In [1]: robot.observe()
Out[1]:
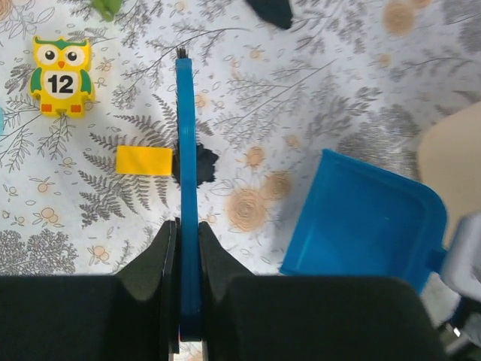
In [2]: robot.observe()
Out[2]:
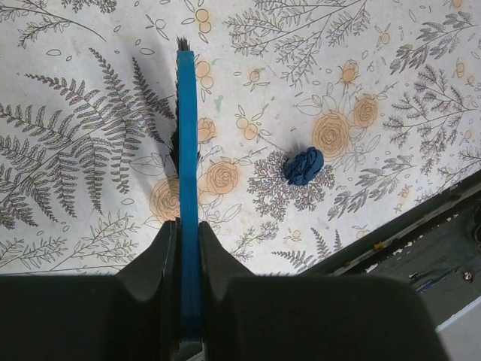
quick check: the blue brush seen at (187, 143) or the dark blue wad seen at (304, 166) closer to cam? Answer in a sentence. The blue brush is closest.
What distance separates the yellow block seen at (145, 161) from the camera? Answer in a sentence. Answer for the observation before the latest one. I'd say 0.294m.
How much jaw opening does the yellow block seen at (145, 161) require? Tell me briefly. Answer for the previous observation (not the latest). About 0.026m, judging by the image.
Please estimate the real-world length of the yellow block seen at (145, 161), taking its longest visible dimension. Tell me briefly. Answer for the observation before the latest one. Roughly 0.051m.
